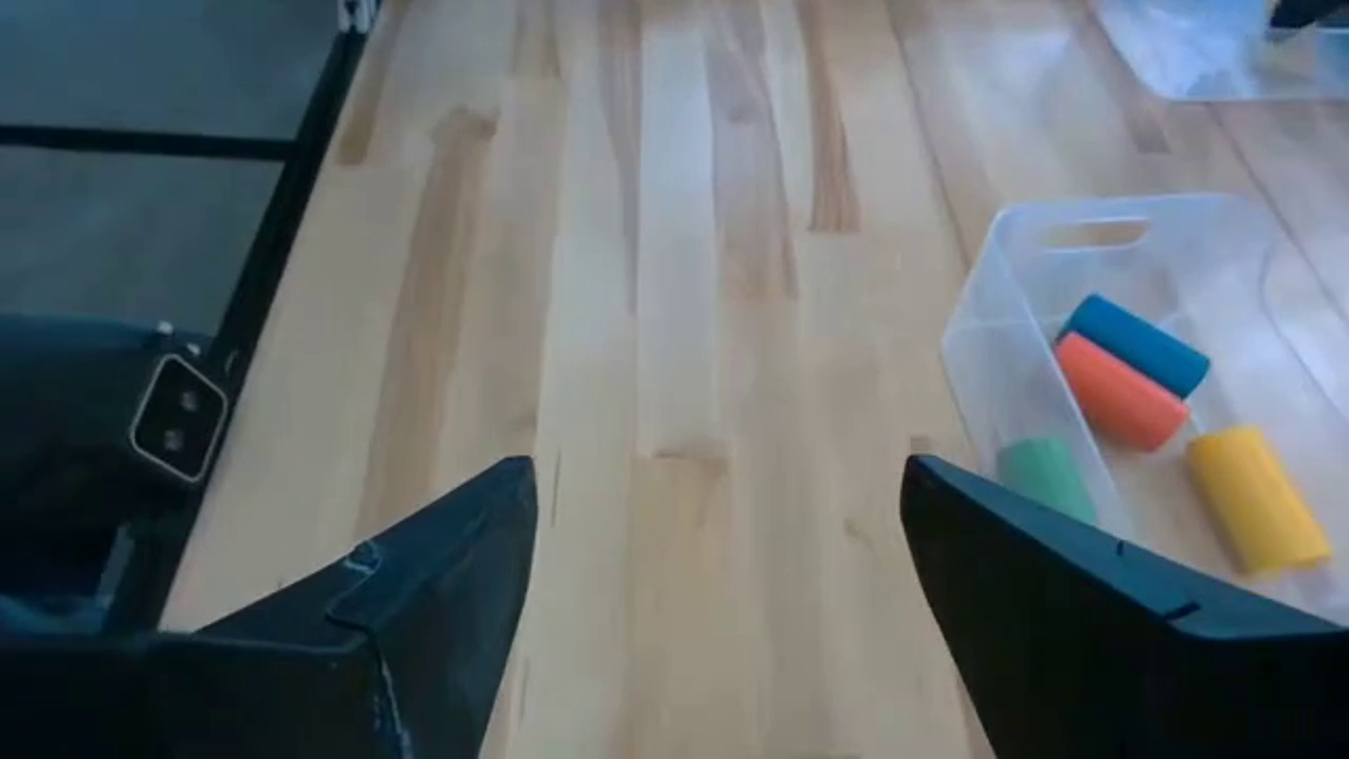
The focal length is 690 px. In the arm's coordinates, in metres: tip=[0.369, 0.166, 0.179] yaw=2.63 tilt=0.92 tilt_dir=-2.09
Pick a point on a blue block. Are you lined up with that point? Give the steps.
Blue block: pixel (1160, 357)
Spot straight below the gripper: (695, 681)
Offset right in the picture ≈ 0.224 m
Offset up in the picture ≈ 0.138 m
Picture right, in the arm's axes = (cos(yaw), sin(yaw)) = (cos(2.63), sin(2.63)) = (-0.872, 0.490)
Picture up, in the arm's axes = (-sin(yaw), cos(yaw)) = (-0.490, -0.872)
Move = offset right * picture right + offset up * picture up = 0.224 * (-0.872, 0.490) + 0.138 * (-0.490, -0.872) = (-0.263, -0.011) m
New position = tip + move = (0.369, 0.166) + (-0.263, -0.011) = (0.106, 0.155) m
Length of the move = sqrt((-0.263)^2 + (-0.011)^2) = 0.263 m
Lined up (within 0.02 m)? 0.263 >= 0.02, so no
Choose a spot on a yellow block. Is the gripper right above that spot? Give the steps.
Yellow block: pixel (1257, 504)
Spot straight below the gripper: (695, 681)
Offset right in the picture ≈ 0.241 m
Offset up in the picture ≈ 0.067 m
Picture right, in the arm's axes = (cos(yaw), sin(yaw)) = (cos(2.63), sin(2.63)) = (-0.872, 0.490)
Picture up, in the arm's axes = (-sin(yaw), cos(yaw)) = (-0.490, -0.872)
Move = offset right * picture right + offset up * picture up = 0.241 * (-0.872, 0.490) + 0.067 * (-0.490, -0.872) = (-0.243, 0.060) m
New position = tip + move = (0.369, 0.166) + (-0.243, 0.060) = (0.126, 0.226) m
Length of the move = sqrt((-0.243)^2 + 0.060^2) = 0.250 m
Lined up (within 0.02 m)? 0.250 >= 0.02, so no
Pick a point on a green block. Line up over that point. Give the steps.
Green block: pixel (1038, 471)
Spot straight below the gripper: (695, 681)
Offset right in the picture ≈ 0.148 m
Offset up in the picture ≈ 0.081 m
Picture right, in the arm's axes = (cos(yaw), sin(yaw)) = (cos(2.63), sin(2.63)) = (-0.872, 0.490)
Picture up, in the arm's axes = (-sin(yaw), cos(yaw)) = (-0.490, -0.872)
Move = offset right * picture right + offset up * picture up = 0.148 * (-0.872, 0.490) + 0.081 * (-0.490, -0.872) = (-0.169, 0.002) m
New position = tip + move = (0.369, 0.166) + (-0.169, 0.002) = (0.200, 0.168) m
Length of the move = sqrt((-0.169)^2 + 0.002^2) = 0.169 m
Lined up before the move (within 0.02 m)? 0.169 >= 0.02, so no
